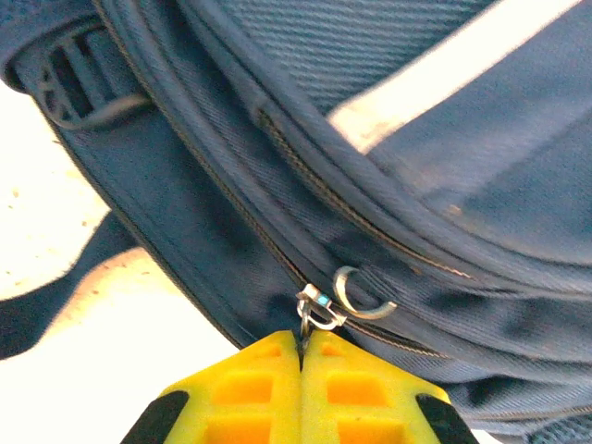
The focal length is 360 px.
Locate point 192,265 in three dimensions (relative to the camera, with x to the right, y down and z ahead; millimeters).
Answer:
(-35, 15, 123)

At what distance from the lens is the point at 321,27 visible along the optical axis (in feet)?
0.246

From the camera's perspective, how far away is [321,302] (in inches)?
3.43

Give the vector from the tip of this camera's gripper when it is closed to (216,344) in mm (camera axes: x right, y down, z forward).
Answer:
(-37, 21, 68)

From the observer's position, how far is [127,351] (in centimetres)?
15.3

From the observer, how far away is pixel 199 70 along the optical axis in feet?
0.281

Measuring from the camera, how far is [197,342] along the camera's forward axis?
160 millimetres

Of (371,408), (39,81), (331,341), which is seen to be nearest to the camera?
(371,408)

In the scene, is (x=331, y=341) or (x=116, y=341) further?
(x=116, y=341)

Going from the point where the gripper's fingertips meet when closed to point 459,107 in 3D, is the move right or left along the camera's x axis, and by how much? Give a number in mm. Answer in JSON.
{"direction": "right", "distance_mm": 32}

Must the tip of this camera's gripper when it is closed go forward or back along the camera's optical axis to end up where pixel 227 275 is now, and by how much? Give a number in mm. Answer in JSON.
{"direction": "forward", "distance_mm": 28}

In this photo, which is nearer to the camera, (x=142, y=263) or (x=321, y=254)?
(x=321, y=254)

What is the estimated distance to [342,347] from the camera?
80 mm

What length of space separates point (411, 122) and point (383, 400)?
0.053 meters

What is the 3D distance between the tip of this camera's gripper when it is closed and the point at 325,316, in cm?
1.3

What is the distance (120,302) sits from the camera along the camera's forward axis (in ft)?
0.505

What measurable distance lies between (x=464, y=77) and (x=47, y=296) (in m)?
0.164

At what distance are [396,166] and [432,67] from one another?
0.023 metres

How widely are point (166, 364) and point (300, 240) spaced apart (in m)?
0.107

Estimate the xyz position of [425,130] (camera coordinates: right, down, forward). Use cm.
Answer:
(2.6, -1.8, 7.2)

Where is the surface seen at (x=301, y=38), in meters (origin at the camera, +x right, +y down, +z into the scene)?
(0.001, -0.038, 0.075)

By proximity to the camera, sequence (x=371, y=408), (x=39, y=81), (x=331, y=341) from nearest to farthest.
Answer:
(x=371, y=408) → (x=331, y=341) → (x=39, y=81)

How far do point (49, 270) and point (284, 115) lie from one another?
0.133 metres

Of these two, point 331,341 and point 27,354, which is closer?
point 331,341

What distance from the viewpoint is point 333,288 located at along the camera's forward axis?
0.084m

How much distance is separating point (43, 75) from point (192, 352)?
0.121 meters

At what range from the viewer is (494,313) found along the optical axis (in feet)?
0.271
